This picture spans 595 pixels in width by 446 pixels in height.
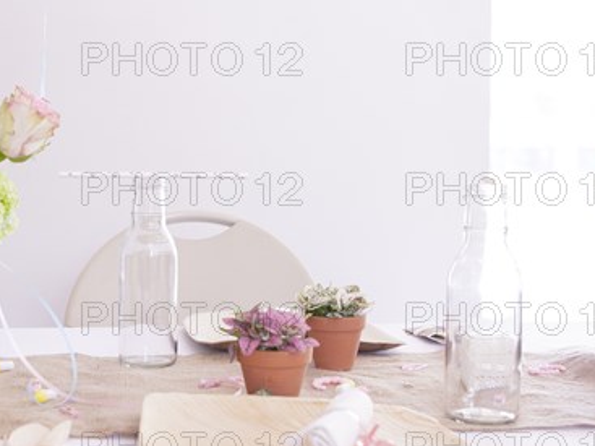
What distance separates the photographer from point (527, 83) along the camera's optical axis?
8.02 ft

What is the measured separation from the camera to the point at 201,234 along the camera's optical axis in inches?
85.8

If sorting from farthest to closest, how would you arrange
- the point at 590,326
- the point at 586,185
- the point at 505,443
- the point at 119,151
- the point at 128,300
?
the point at 586,185 > the point at 119,151 > the point at 590,326 > the point at 128,300 > the point at 505,443

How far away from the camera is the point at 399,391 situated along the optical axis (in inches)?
41.4

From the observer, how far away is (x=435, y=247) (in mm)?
2343

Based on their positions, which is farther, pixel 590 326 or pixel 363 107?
pixel 363 107

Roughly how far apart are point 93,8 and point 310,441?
160cm

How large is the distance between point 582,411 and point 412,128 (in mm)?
1396

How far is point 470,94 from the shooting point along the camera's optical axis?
7.68 ft

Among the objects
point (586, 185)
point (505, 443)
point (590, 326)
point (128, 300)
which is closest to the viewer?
point (505, 443)

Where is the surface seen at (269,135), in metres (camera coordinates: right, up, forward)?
(-0.06, 0.20, 2.24)

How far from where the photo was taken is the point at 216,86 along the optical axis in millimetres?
2211

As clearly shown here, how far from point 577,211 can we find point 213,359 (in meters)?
1.69

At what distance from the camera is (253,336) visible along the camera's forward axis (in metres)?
0.97

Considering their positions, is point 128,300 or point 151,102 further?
point 151,102

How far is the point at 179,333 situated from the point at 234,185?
0.89 metres

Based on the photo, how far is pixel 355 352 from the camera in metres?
1.15

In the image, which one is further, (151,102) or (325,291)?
(151,102)

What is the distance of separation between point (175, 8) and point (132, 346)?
1.16 meters

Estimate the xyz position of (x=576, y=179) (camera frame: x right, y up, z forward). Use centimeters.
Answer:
(71, 11, 257)

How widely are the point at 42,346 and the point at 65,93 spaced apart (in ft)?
3.15

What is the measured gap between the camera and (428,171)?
7.63 feet

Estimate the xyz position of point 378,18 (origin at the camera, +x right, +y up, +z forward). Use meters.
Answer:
(0.19, 0.47, 2.29)
